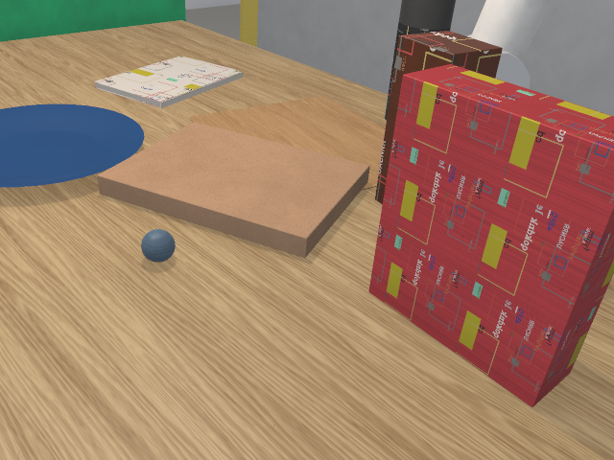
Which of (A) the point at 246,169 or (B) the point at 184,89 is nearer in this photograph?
(A) the point at 246,169

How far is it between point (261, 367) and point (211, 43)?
958mm

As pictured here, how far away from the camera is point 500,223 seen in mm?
394

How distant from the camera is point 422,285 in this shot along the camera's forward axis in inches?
18.52

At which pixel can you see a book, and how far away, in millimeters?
[168,80], 969 millimeters

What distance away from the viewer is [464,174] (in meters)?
0.404

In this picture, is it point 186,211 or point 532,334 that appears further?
point 186,211

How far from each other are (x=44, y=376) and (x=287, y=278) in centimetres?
22.0

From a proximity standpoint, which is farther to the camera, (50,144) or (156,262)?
(50,144)

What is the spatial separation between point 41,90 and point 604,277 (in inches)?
34.02

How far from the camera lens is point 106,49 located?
1142 millimetres

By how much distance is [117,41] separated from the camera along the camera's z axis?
1.195 meters

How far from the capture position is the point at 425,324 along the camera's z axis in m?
0.482

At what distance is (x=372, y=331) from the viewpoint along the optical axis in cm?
48.3

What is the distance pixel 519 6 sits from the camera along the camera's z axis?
0.640 meters

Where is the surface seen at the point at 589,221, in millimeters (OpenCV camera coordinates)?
(171, -5, 345)

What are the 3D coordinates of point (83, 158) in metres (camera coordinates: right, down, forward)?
(-0.280, -0.090, 0.714)

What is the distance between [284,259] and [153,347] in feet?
0.539
